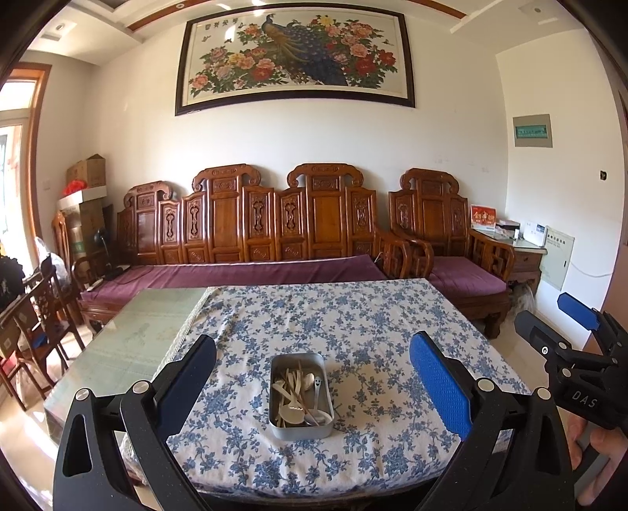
<question>Is pixel (471, 310) at a shallower depth than pixel (491, 157)?</question>
<answer>Yes.</answer>
<question>Relative to the camera, is pixel (453, 446) farther off than pixel (493, 284)?</question>
<answer>No.</answer>
<question>What depth does the camera see pixel (463, 141) at?</question>
<answer>Approx. 1.52 m.</answer>
<question>camera to pixel (459, 95) distance pls</question>
<answer>Approx. 1.37 m.</answer>
<question>Please estimate how far pixel (230, 119) lies from pixel (459, 95).</question>
<answer>Approx. 1.87 m.</answer>
